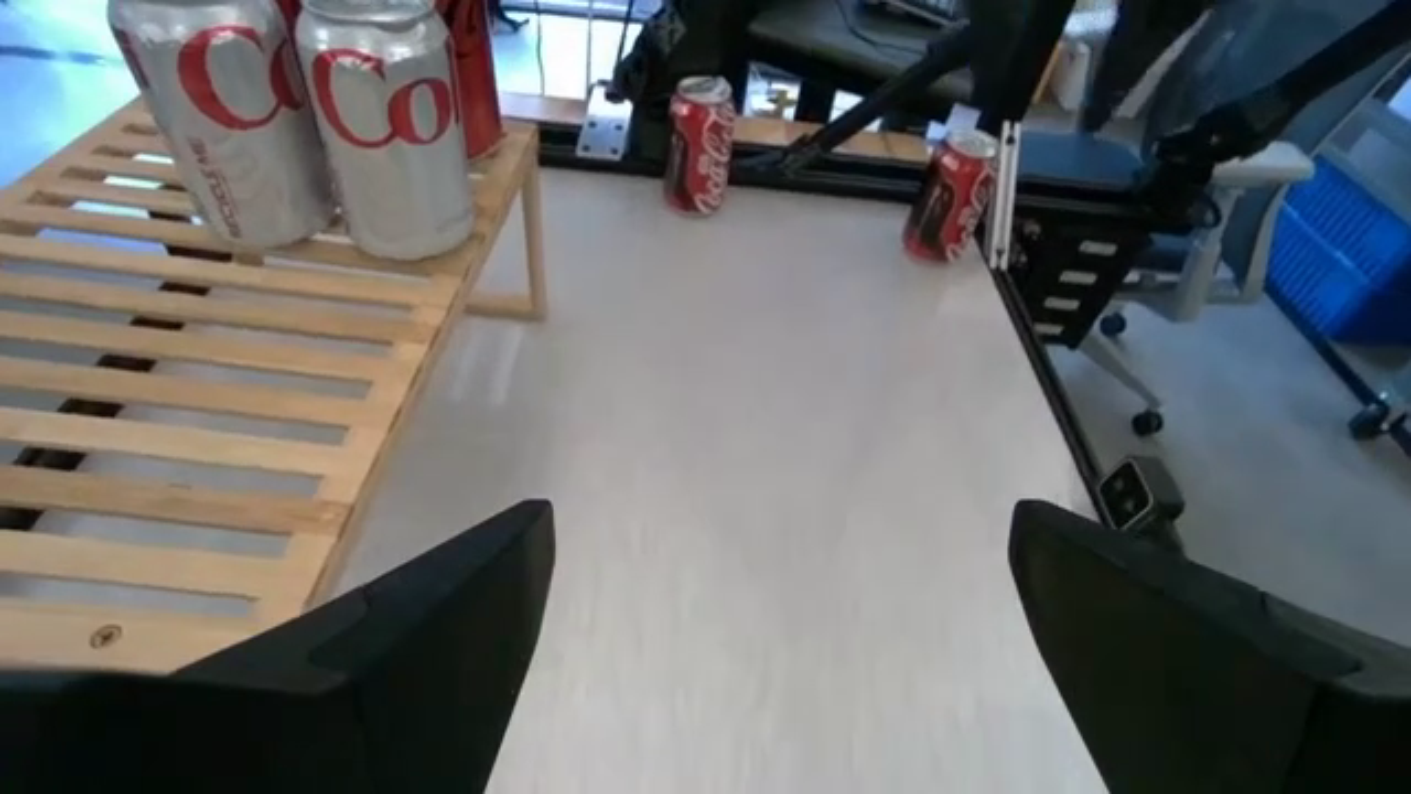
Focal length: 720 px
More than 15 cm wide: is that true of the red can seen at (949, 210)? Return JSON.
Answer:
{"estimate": false}
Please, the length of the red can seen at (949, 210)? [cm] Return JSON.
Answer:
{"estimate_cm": 13}
